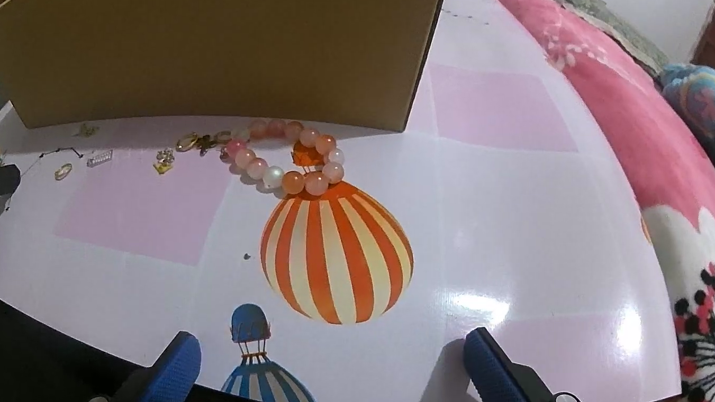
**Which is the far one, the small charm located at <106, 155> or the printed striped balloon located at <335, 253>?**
the small charm

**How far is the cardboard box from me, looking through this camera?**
10.9 centimetres

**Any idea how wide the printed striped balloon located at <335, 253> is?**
6.2 centimetres

